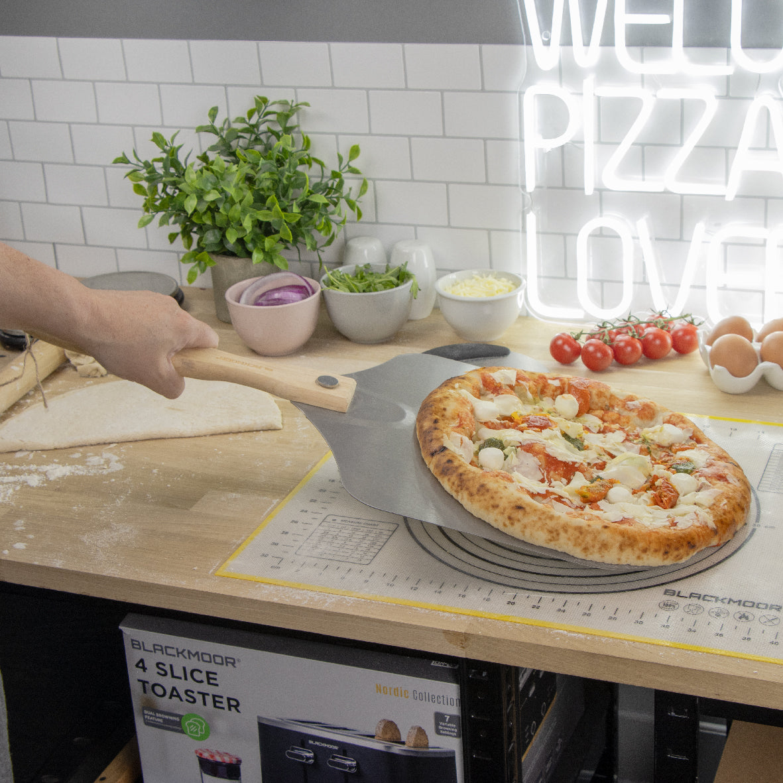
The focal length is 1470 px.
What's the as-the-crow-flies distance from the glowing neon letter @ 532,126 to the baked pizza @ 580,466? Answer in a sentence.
Measured point to point, the glowing neon letter @ 532,126 and the baked pizza @ 580,466 are 0.46 m apart.
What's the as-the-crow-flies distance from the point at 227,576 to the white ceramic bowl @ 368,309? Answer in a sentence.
Measured point to point, the point at 227,576 and the white ceramic bowl @ 368,309 are 0.45 m apart.
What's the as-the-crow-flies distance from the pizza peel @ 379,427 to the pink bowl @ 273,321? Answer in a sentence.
Measured point to point, the pizza peel @ 379,427 and the pink bowl @ 273,321 are 0.29 m apart.
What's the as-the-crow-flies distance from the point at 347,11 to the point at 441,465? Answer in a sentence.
Measured point to point, the point at 347,11 and the point at 441,465 are 0.62 m apart.
